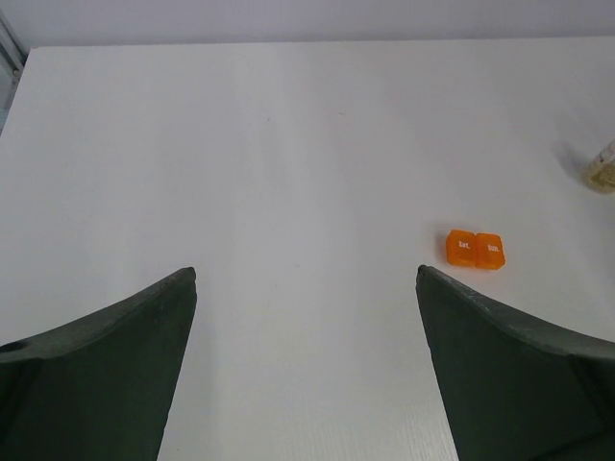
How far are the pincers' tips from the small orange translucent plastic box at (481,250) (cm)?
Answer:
32.3 centimetres in a straight line.
